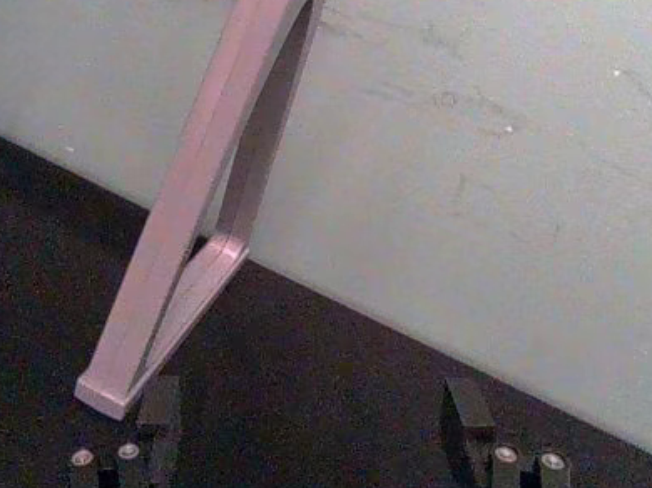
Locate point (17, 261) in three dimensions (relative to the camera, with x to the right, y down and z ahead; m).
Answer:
(-0.170, 0.010, 0.354)

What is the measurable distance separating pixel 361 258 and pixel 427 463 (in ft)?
0.45

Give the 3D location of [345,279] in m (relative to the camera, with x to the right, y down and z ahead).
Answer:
(0.012, 0.023, 0.446)

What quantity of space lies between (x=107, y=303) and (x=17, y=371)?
69 mm

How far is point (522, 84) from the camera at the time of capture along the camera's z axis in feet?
1.22

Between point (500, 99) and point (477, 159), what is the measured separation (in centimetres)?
3.8

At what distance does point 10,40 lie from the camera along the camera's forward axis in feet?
1.40

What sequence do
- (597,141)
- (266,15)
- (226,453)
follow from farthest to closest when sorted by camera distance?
(597,141)
(226,453)
(266,15)

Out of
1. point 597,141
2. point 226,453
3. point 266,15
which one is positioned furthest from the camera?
point 597,141

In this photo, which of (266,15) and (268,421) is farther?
(268,421)

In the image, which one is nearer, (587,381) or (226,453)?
(226,453)

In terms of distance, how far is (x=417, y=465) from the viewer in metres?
0.35

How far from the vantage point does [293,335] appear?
1.307 ft

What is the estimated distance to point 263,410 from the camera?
0.34m

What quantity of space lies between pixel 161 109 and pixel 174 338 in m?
0.17

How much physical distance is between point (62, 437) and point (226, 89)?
163mm

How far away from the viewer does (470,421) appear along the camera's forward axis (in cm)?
15.0

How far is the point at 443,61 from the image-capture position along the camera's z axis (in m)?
0.38

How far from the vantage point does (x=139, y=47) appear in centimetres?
41.0

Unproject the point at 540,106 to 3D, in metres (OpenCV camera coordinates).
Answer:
(0.121, -0.078, 0.374)

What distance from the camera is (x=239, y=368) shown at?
1.172ft

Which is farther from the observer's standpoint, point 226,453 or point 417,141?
point 417,141

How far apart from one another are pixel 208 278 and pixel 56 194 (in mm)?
122
